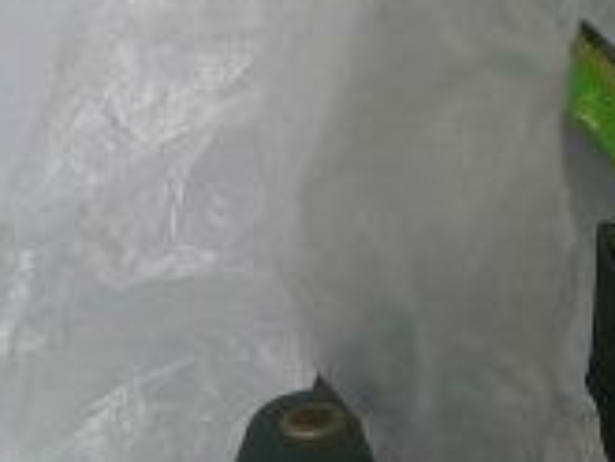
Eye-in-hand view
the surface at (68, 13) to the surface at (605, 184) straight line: 3.8 in
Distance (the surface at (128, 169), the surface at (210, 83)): 0.7 in
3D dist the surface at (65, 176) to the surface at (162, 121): 0.7 in
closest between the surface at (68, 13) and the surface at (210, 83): the surface at (210, 83)
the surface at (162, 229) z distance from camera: 5.0 in
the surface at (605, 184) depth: 4.7 in
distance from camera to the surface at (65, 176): 5.3 in
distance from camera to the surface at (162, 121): 5.2 in
